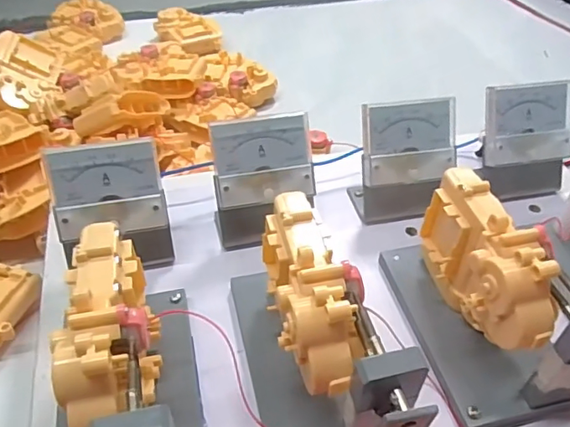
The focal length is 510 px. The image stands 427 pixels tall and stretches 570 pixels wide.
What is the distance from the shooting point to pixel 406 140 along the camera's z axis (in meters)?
0.351

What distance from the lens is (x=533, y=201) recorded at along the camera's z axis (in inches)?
15.07

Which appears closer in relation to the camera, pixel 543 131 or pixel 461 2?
pixel 543 131

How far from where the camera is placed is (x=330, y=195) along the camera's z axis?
386 millimetres

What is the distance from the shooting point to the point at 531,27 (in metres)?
0.749

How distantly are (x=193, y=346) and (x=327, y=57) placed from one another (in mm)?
493

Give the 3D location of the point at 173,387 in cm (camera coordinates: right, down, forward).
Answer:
(-5.8, 9.2, 27.1)

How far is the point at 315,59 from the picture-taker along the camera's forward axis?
67.8 cm

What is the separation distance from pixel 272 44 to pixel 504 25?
345 mm

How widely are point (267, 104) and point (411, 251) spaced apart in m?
0.320

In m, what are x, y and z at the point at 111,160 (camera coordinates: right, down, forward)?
(-0.104, -0.032, 0.306)

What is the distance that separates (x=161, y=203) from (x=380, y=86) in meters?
0.403

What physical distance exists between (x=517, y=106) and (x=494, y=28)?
454 mm

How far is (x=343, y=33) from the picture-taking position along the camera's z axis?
0.724 meters

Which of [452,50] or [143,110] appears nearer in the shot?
[143,110]

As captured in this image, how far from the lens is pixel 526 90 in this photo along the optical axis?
0.361 metres

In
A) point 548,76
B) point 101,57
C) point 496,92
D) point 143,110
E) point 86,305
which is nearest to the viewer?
point 86,305

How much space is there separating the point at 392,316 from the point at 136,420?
0.180 meters

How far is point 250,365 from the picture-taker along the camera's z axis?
11.06 inches

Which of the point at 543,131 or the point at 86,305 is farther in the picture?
the point at 543,131

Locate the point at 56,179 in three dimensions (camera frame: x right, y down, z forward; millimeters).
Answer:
(-133, -20, 300)

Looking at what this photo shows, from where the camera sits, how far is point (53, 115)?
492 millimetres

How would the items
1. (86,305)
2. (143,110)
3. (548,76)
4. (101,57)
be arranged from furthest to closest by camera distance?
1. (548,76)
2. (101,57)
3. (143,110)
4. (86,305)
